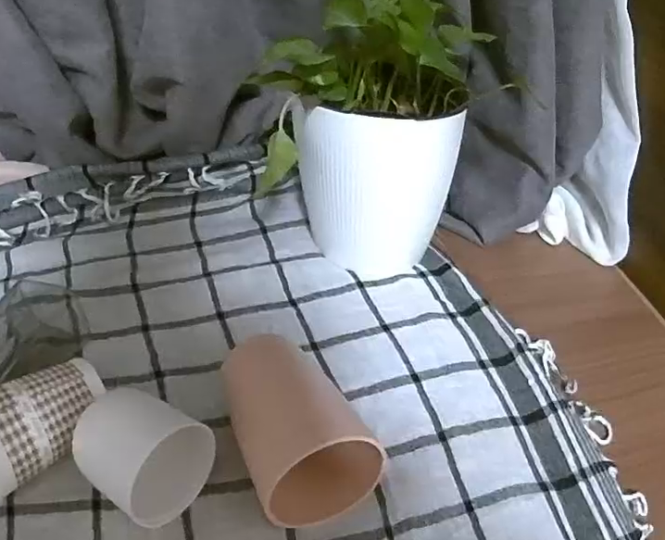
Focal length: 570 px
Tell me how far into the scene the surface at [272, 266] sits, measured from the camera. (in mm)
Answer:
approximately 504 millimetres
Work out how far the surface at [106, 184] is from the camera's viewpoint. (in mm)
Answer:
approximately 553 millimetres
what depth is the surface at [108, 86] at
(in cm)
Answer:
approximately 50.5 centimetres
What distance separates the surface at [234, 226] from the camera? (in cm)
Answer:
approximately 55.2 centimetres
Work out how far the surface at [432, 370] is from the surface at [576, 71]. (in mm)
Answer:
approximately 305 millimetres
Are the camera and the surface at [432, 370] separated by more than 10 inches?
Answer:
yes
